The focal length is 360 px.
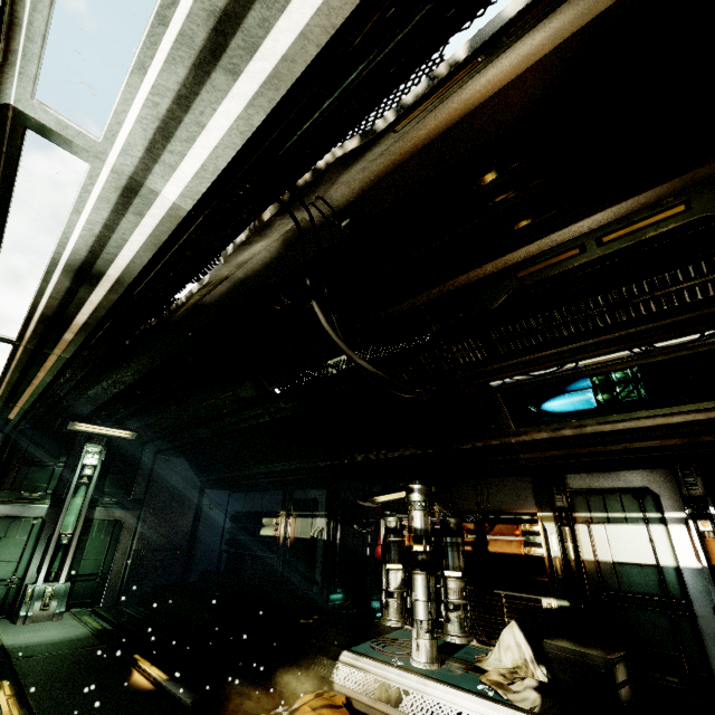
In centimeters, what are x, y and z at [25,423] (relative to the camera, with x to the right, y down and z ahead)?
(-814, 163, 876)

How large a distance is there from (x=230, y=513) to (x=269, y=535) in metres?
2.67

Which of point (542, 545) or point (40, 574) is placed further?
point (40, 574)

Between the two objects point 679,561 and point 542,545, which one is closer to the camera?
point 679,561

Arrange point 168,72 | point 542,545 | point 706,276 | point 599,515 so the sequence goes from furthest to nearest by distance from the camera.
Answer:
1. point 542,545
2. point 599,515
3. point 706,276
4. point 168,72

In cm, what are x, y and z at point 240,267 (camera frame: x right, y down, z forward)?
(-127, -98, 388)

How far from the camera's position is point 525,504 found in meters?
6.11

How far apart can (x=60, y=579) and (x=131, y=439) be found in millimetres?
3561

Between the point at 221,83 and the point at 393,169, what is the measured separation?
143cm

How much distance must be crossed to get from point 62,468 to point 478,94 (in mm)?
12430

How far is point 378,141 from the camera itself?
2.45 meters

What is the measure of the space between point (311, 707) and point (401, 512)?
3855 millimetres

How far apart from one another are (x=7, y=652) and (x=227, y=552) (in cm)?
585

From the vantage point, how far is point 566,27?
76.8 inches

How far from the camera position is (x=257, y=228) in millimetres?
3033

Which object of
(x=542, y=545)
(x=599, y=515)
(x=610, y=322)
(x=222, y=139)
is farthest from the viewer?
(x=542, y=545)

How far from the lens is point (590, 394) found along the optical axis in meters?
5.13

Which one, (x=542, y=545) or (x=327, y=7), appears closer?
(x=327, y=7)

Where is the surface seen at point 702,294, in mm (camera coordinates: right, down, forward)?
(3056, -560, 3170)

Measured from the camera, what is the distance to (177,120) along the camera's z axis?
5.99 feet

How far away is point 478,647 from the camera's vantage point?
5.89 metres

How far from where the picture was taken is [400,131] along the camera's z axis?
2447 millimetres

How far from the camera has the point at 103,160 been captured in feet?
6.71
